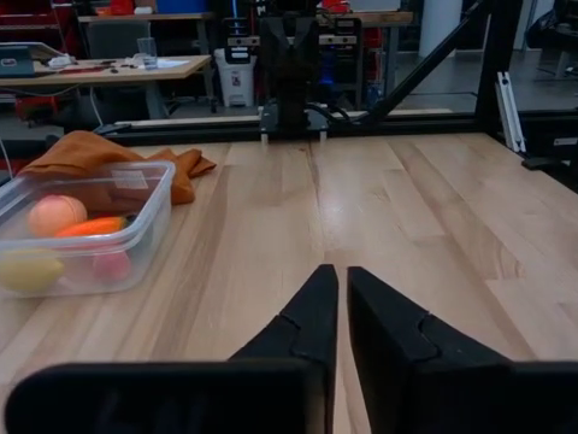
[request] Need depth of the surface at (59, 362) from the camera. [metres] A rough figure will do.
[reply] 0.29 m
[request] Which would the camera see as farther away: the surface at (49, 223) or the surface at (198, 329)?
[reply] The surface at (49, 223)
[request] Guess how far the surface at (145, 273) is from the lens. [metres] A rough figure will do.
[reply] 0.37 m
